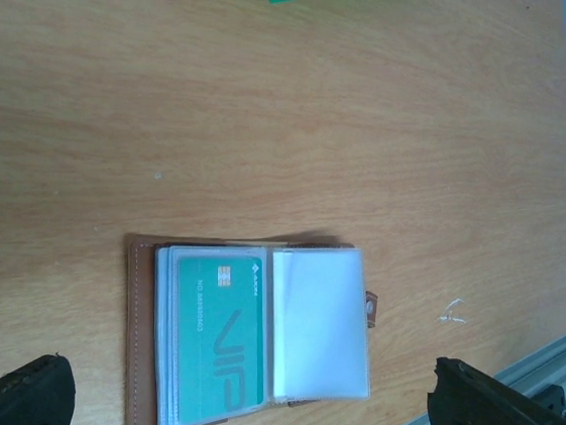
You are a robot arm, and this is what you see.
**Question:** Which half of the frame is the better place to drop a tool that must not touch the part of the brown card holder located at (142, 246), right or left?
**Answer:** Right.

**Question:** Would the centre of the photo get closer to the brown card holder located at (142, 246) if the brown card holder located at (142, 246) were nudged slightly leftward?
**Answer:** No.

